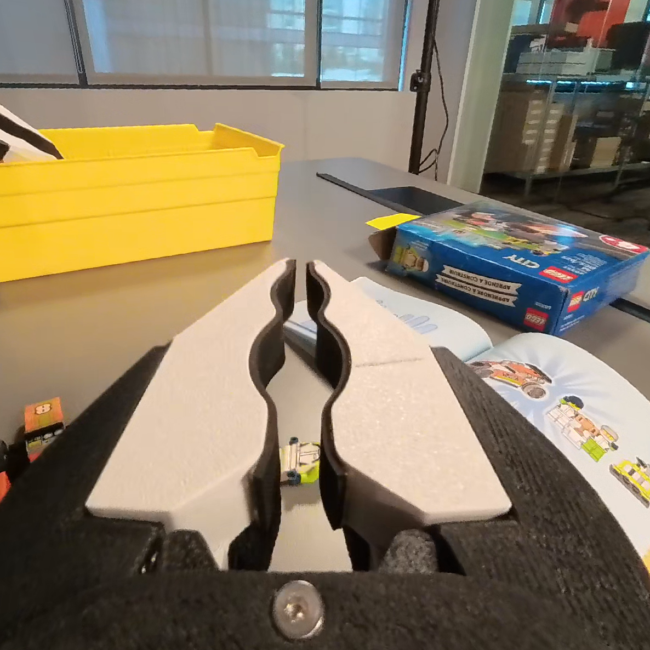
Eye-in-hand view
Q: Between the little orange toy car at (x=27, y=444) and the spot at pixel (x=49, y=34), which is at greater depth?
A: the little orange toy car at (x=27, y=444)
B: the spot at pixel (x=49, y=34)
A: B
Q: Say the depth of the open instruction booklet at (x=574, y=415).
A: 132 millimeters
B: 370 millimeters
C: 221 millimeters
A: C
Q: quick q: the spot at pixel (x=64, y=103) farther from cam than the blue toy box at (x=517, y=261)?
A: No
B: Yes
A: B
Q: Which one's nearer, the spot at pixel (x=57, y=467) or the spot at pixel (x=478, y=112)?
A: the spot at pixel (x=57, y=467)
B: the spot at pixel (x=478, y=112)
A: A
